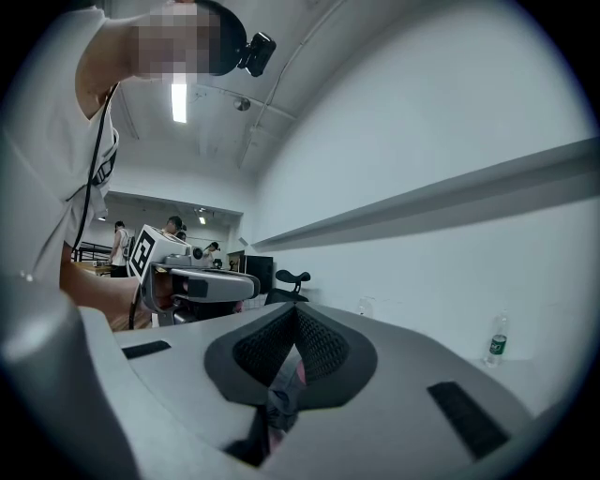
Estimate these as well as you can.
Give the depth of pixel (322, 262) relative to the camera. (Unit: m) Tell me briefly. Pixel (322, 262) lies at roughly 1.156 m from the camera.
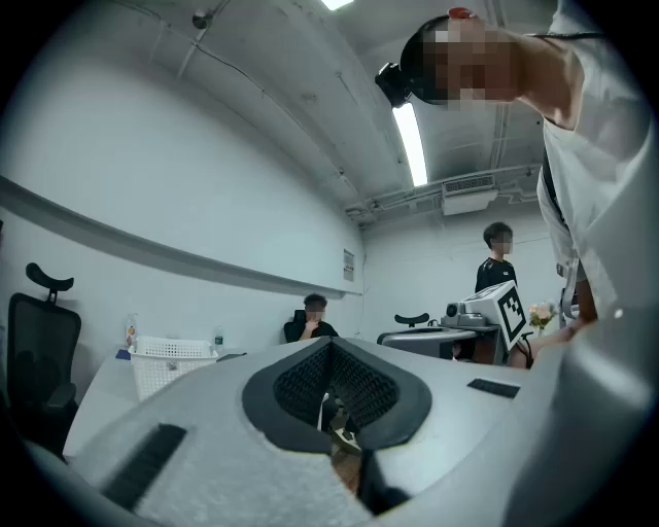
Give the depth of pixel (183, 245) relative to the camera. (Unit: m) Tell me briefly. Pixel (183, 245) lies at roughly 0.861 m from the camera.
